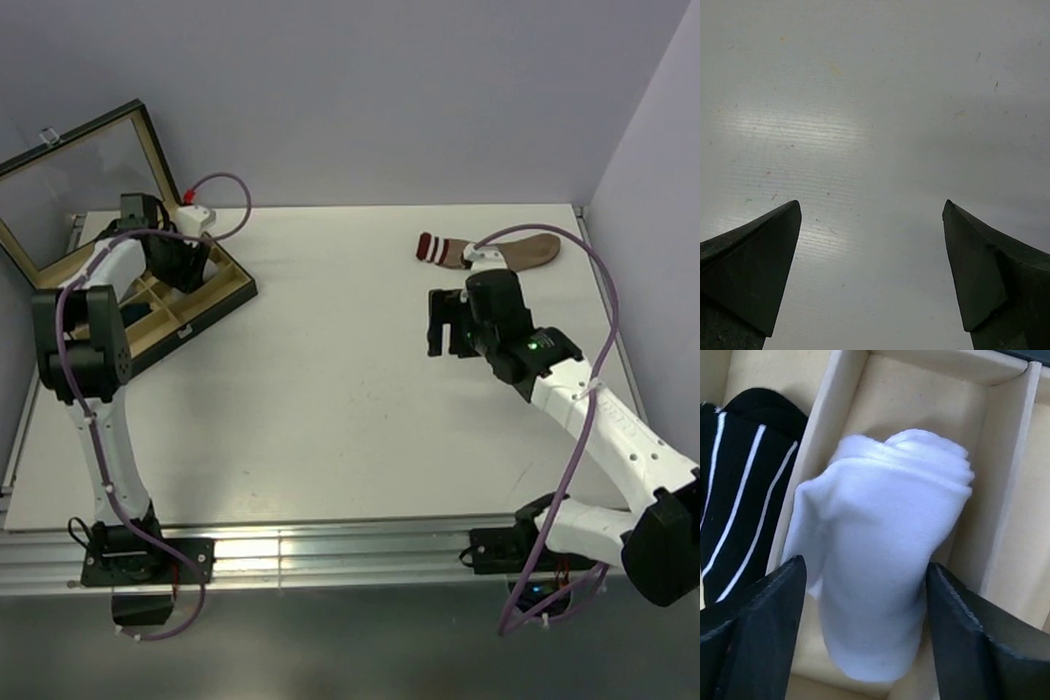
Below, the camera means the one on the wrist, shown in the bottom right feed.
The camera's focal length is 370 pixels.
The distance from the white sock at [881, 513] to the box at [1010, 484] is 4.1 cm.
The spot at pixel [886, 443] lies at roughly 12.4 cm from the camera.
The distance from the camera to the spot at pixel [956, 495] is 12.1 cm.
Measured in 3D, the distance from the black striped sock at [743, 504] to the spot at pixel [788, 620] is 4.6 cm.
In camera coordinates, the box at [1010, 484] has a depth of 11.4 cm.
